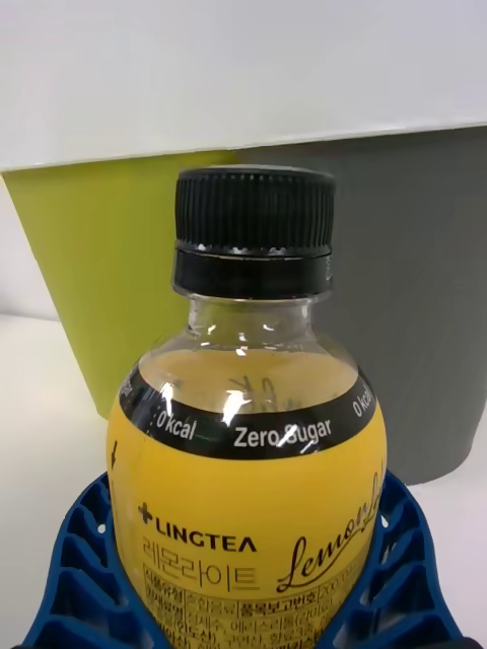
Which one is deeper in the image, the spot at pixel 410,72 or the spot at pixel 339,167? the spot at pixel 410,72
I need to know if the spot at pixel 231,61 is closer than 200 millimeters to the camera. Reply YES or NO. NO
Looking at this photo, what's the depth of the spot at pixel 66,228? roughly 273 millimeters
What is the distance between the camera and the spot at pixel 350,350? roughly 234 millimeters
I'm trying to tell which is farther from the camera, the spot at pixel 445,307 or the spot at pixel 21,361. the spot at pixel 21,361
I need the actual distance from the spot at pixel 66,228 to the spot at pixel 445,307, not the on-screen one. roughly 244 millimeters
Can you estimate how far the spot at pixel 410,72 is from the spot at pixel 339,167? roughly 197 millimeters
